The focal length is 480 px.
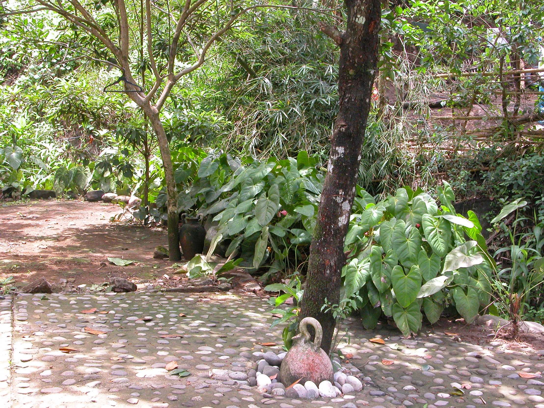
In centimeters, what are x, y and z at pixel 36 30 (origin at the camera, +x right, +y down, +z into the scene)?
(-289, -213, 592)

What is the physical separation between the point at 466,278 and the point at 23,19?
6119 millimetres

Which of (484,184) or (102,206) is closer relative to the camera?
(484,184)

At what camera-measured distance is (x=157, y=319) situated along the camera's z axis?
3578mm

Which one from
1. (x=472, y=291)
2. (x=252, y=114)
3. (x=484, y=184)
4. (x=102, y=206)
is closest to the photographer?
(x=472, y=291)

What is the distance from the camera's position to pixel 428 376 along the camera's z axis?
282 centimetres

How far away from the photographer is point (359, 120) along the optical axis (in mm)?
2512

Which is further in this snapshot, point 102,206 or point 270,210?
point 102,206

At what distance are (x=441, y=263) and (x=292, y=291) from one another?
1.31 metres

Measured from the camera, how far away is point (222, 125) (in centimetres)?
718

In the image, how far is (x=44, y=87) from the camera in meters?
6.64

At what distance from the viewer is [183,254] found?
5.80 m

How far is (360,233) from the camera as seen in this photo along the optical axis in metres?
3.88

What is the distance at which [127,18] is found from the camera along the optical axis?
559cm

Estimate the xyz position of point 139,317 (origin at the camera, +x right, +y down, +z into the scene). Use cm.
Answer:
(-99, 85, 358)

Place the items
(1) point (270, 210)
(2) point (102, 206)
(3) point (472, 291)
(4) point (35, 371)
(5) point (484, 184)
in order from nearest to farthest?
(4) point (35, 371), (3) point (472, 291), (1) point (270, 210), (5) point (484, 184), (2) point (102, 206)

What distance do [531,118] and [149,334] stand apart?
5.02 meters

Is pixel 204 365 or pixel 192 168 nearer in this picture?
pixel 204 365

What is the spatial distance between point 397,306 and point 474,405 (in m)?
1.05

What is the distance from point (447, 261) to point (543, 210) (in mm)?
2390

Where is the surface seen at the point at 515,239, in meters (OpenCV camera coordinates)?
(2.71, 0.40, 5.36)

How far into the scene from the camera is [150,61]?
6148 millimetres

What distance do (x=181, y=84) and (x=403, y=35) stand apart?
3.73m
